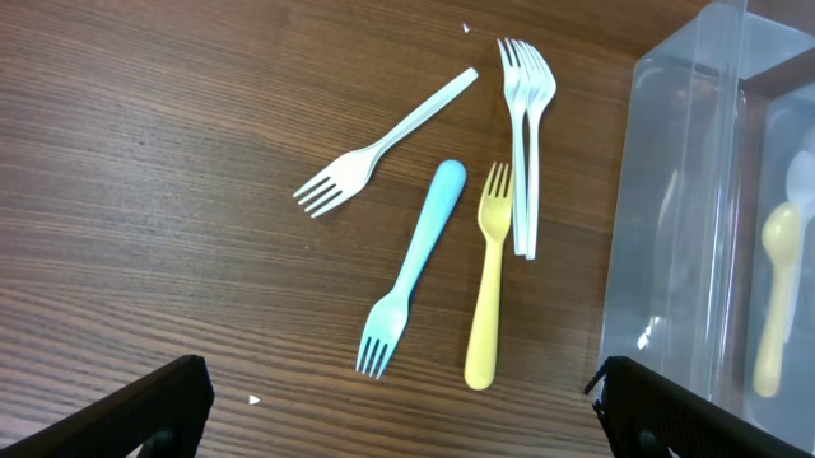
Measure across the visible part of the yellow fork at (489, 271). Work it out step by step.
Physical span ≈ 16.2 cm
Edges: (479, 389), (499, 164)
Apparent span = sqrt((499 - 479)^2 + (389 - 164)^2) = 226 px
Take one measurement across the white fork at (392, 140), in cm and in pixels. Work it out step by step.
Physical span ≈ 16.1 cm
Edges: (306, 207), (477, 74)
Apparent span = sqrt((477 - 306)^2 + (207 - 74)^2) = 217 px
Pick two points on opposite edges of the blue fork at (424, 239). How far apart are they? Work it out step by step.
Physical span ≈ 15.9 cm
Edges: (363, 372), (460, 163)
Apparent span = sqrt((460 - 363)^2 + (372 - 163)^2) = 230 px
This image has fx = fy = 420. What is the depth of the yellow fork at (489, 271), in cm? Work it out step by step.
Distance from the camera = focal length * physical span / apparent span = 420 * 16.2 / 226 = 30.1 cm
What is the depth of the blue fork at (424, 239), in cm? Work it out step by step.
Distance from the camera = focal length * physical span / apparent span = 420 * 15.9 / 230 = 29.0 cm
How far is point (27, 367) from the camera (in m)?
0.238
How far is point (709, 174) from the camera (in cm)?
24.0
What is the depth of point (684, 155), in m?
0.266
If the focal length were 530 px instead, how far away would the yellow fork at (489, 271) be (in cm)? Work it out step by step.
Distance from the camera = focal length * physical span / apparent span = 530 * 16.2 / 226 = 38.0 cm
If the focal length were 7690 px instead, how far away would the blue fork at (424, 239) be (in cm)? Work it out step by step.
Distance from the camera = focal length * physical span / apparent span = 7690 * 15.9 / 230 = 531.6 cm
